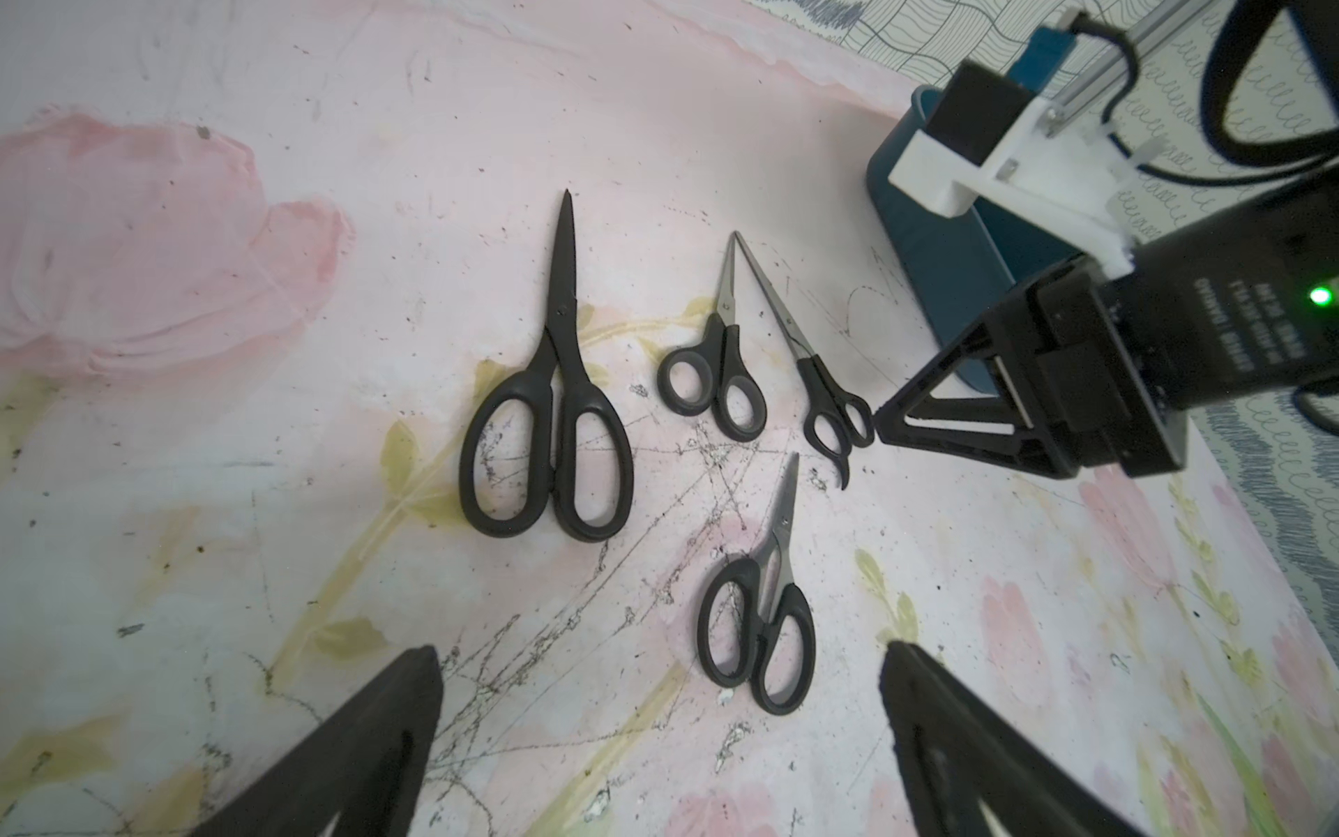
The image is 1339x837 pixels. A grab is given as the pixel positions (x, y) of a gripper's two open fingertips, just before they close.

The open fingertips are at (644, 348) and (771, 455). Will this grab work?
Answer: Yes

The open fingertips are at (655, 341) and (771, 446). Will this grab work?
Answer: Yes

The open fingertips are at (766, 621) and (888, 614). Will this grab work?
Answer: No

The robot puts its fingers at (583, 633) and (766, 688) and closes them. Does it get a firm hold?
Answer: No

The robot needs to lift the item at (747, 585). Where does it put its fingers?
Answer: [[669, 631], [828, 620]]

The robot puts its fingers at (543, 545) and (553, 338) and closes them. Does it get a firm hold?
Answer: No

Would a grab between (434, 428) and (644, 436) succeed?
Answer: Yes

